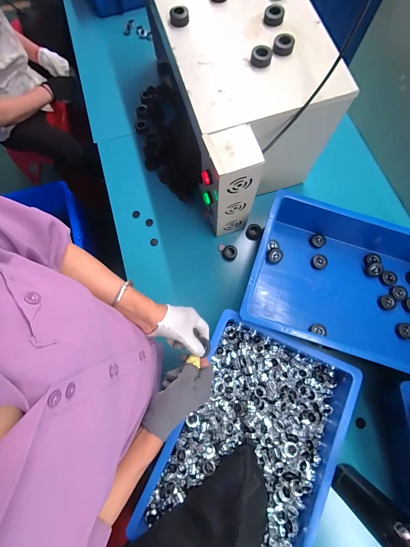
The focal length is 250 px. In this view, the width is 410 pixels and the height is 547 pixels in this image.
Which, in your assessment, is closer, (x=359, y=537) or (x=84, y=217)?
(x=359, y=537)

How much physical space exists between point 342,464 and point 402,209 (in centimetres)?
69.9

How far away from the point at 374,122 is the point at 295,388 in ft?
2.858

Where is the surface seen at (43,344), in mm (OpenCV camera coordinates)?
(-135, 59, 210)

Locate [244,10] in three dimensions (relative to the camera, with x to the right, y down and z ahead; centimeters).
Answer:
(7.9, -52.4, 50.0)

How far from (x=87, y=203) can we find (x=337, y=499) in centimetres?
136.9

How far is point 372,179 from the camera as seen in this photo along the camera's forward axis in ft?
2.464

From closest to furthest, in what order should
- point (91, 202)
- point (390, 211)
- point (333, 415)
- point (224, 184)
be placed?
point (224, 184), point (333, 415), point (390, 211), point (91, 202)

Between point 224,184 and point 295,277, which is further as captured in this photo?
point 295,277

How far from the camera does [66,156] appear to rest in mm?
858

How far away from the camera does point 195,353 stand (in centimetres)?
46.5

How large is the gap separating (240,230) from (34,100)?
810 mm

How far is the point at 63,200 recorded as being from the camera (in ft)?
3.750

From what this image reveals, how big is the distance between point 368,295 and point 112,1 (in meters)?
1.180

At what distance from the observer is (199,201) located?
68.7 cm

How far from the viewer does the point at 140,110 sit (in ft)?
2.478

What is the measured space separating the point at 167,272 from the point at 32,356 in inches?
21.66

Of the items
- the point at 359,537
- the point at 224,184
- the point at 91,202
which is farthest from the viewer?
the point at 91,202

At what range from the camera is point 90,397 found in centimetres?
24.8

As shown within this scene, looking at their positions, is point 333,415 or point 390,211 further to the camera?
point 390,211

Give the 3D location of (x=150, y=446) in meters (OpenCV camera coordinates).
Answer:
(-0.083, 0.264, 0.383)

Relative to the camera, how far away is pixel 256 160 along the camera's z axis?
421 millimetres

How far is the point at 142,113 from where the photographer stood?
2.473 feet
